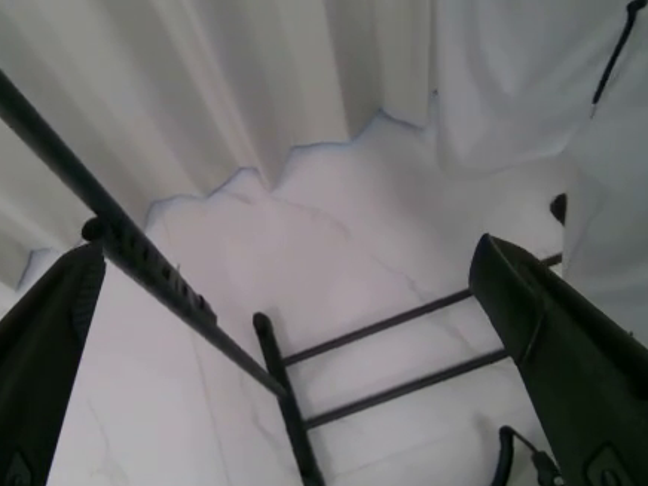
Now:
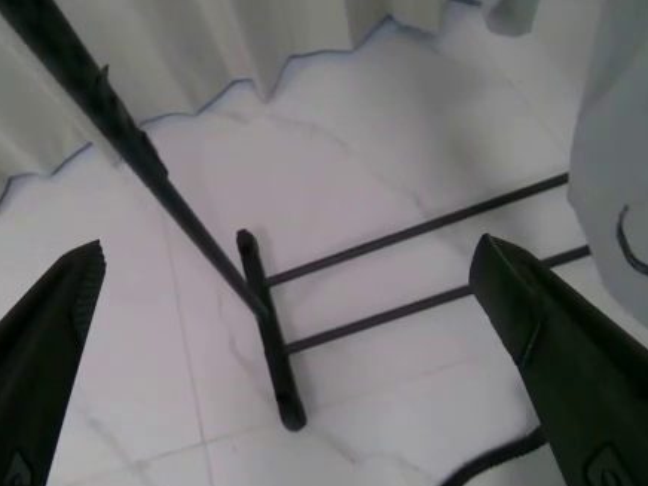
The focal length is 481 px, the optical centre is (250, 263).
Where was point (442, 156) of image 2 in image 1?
[432, 243]
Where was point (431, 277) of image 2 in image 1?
[428, 357]
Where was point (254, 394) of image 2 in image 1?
[279, 465]
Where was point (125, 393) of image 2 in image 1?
[161, 465]
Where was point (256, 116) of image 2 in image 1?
[263, 199]
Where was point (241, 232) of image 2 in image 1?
[257, 315]
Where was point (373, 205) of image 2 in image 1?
[374, 289]
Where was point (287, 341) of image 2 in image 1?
[305, 417]
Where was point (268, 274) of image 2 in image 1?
[284, 355]
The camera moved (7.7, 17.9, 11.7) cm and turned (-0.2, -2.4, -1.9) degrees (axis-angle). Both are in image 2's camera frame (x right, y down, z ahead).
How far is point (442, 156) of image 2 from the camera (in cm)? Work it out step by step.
Match in image 1: (432, 243)
Lens distortion: small
Corrected for the turn = (432, 243) rotated by (0.2, 2.4, 1.9) degrees = (456, 247)
Shift in y = 247 - 156 = 91 px
Pixels from centre = 247 - 263 = -16 px
Depth = (focal length · move down - pixels from centre · move ahead) / shift = (481 · 17.9 - (-16) · 11.7) / 91 = (8609.9 - (-187.2)) / 91 = 8797.1 / 91 = 96.7 cm
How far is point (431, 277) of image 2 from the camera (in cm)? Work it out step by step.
Match in image 1: (428, 357)
Lens distortion: small
Corrected for the turn = (428, 357) rotated by (0.2, 2.4, 1.9) degrees = (448, 363)
Shift in y = 363 - 277 = 86 px
Pixels from centre = 363 - 263 = 100 px
Depth = (focal length · move down - pixels from centre · move ahead) / shift = (481 · 17.9 - 100 · 11.7) / 86 = (8609.9 - 1170) / 86 = 7439.9 / 86 = 86.5 cm
